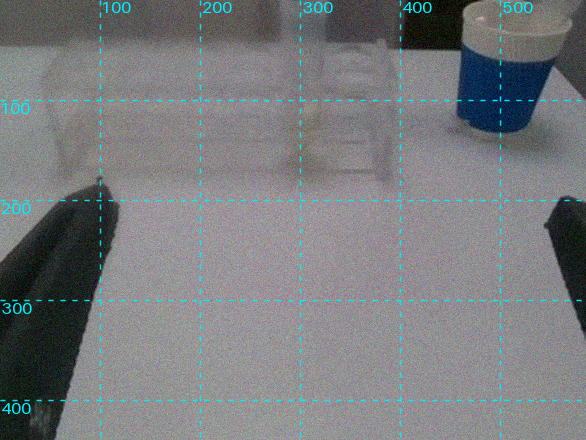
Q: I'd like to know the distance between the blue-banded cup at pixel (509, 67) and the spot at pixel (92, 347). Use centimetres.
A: 33.9
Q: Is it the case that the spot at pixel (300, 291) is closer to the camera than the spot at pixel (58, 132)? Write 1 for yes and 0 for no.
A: 1
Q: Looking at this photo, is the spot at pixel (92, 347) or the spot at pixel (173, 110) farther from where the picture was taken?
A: spot at pixel (173, 110)
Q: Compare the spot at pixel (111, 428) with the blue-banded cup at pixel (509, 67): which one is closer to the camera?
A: spot at pixel (111, 428)
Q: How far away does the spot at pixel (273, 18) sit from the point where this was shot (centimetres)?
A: 111.2
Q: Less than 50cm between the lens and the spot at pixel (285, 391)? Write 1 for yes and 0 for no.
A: 1
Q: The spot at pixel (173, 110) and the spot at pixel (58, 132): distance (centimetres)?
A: 8.2
